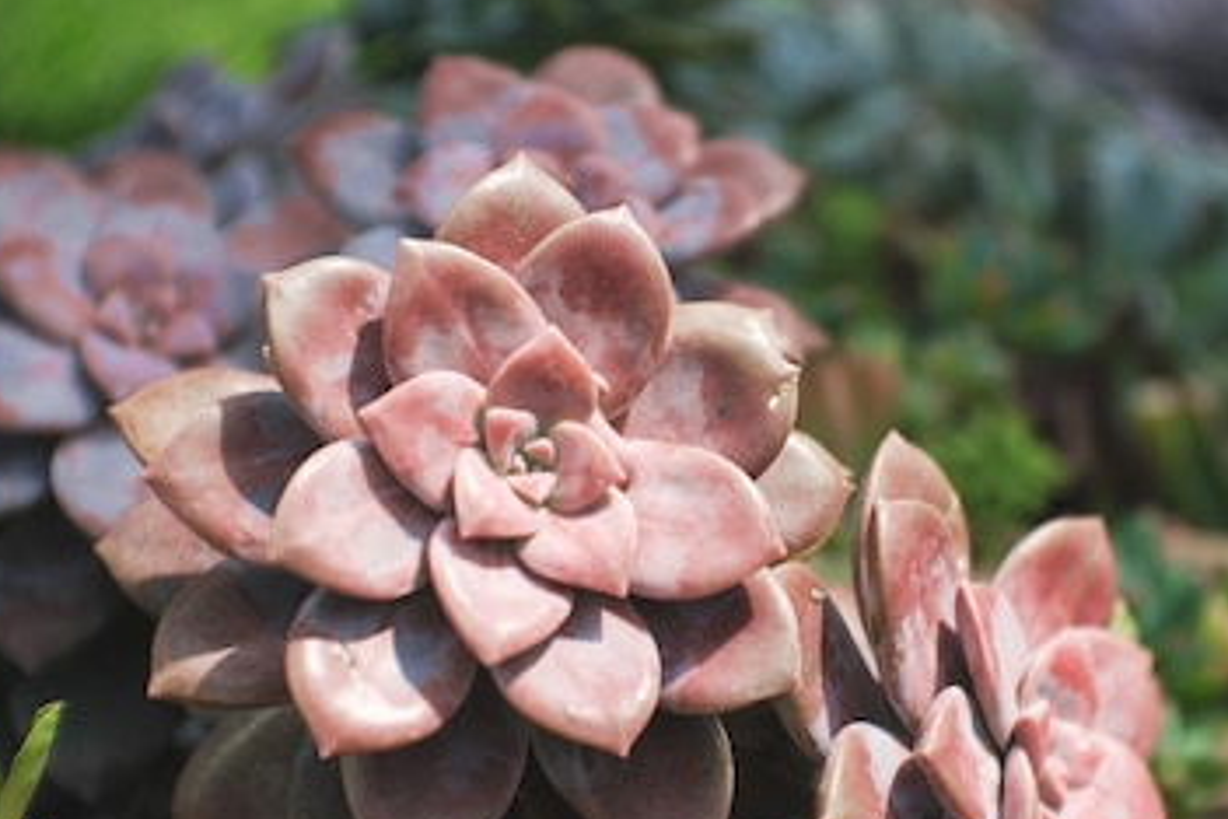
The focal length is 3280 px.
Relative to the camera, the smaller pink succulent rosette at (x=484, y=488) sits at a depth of 39.1 cm.
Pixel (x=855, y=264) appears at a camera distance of 65.0 cm.
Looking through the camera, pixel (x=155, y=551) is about 41.8 cm away.
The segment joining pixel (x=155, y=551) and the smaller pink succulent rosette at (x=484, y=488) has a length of 5.1 cm.
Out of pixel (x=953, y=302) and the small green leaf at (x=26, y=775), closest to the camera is the small green leaf at (x=26, y=775).
